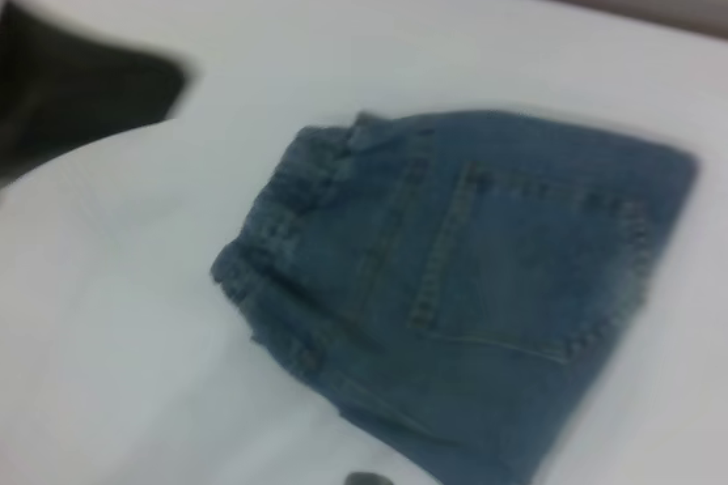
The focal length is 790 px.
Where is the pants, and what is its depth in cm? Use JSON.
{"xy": [479, 294], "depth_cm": 53.4}
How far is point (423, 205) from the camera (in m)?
0.572
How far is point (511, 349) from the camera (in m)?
0.510
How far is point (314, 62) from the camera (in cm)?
67.0
